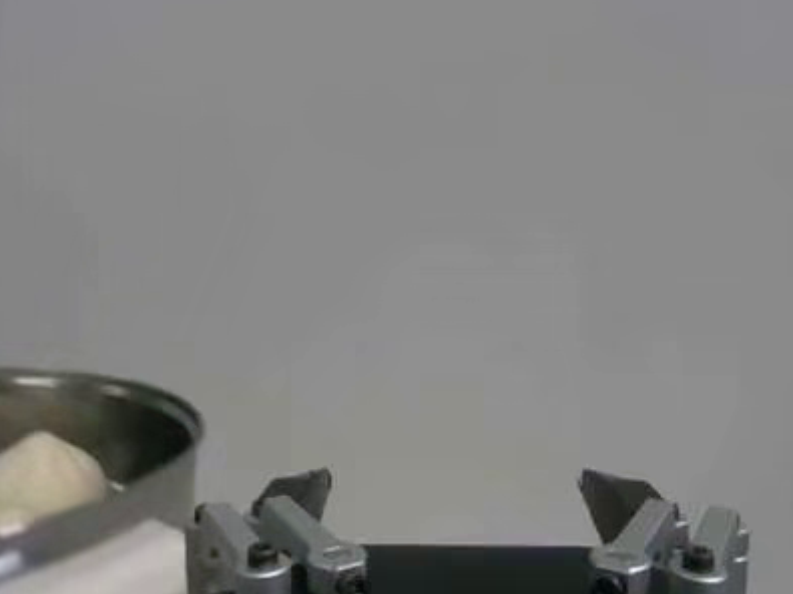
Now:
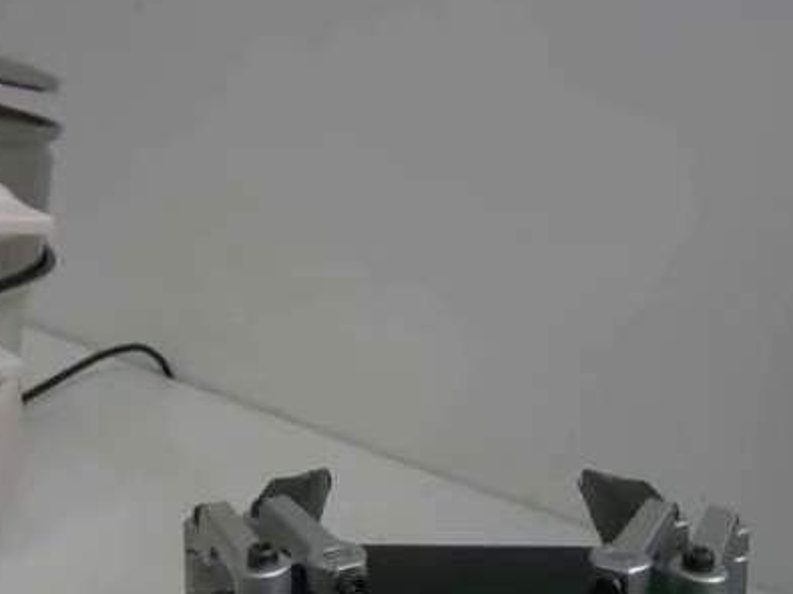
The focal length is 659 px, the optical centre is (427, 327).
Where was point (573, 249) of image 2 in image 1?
[678, 418]
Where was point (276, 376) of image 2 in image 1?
hidden
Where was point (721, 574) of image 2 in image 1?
on the gripper
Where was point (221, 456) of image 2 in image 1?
out of view
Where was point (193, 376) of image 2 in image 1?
hidden
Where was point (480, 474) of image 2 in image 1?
out of view
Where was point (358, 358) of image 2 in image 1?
[476, 538]
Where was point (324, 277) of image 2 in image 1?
[432, 463]
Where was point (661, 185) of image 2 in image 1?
[759, 349]
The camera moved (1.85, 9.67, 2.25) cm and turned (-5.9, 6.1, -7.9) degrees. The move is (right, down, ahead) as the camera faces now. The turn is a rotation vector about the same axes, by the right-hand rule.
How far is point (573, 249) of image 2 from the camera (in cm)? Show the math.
Same point in image 1: (678, 418)
Lens distortion: small
With the camera's turn undone = (678, 418) rotated by (5.9, -6.1, 7.9) degrees = (589, 375)
Shift in y = 375 − 249 = 126 px
Pixels from centre = 375 − 327 = 48 px
Depth = (focal length × move down − pixels from centre × move ahead) ÷ shift = (659 × 9.67 − 48 × 2.25) ÷ 126 = (6372.53 − 108) ÷ 126 = 6264.53 ÷ 126 = 49.7 cm
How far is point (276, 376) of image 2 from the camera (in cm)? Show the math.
Same point in image 1: hidden, so can't triangulate
Estimated depth ≈ 58.9 cm
